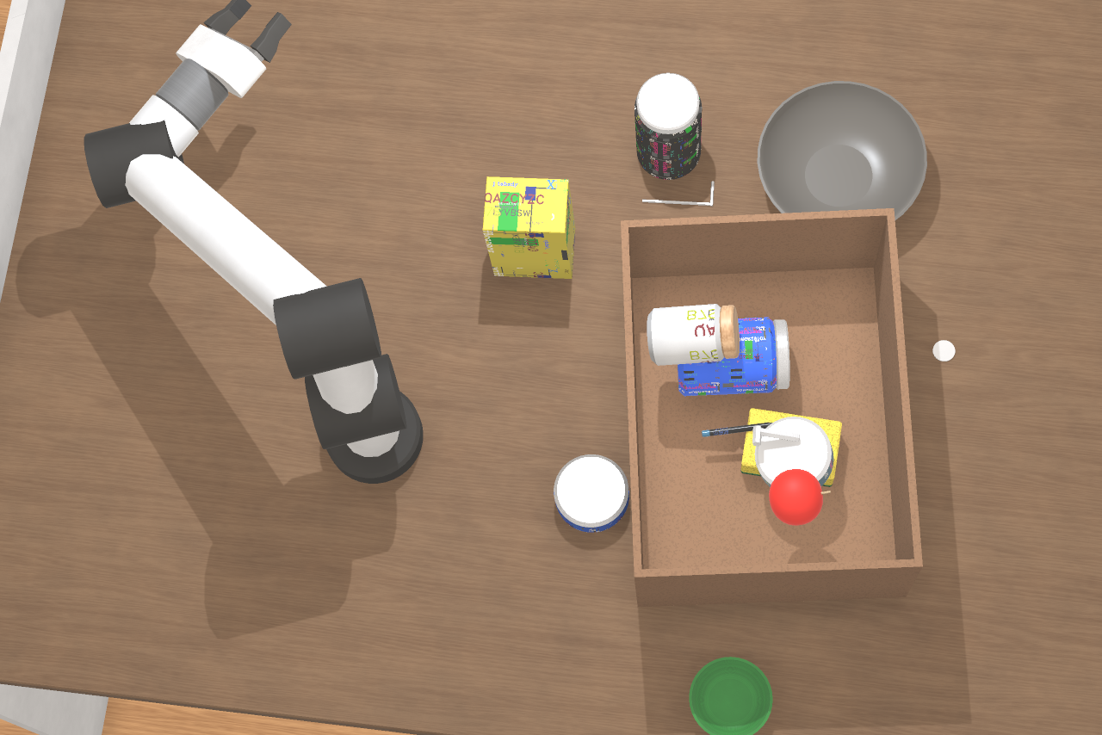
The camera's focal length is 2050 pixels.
### Could you estimate how far point [593, 30] is from the camera? Roughly is fine.
8 ft

### Could you estimate how far the pen at [733, 429] is from the camera? Roughly is fine.
8 ft

### Could you estimate how far point [945, 240] is from the camera? Roughly is fine.
8 ft

### Could you estimate how far the coin at [944, 350] is from the camera? Roughly is fine.
8 ft

### Could you estimate how far the hex key at [686, 202] is from the camera? Roughly is fine.
8 ft

### Could you estimate how far the can at [795, 453] is from the camera? Roughly is fine.
7 ft

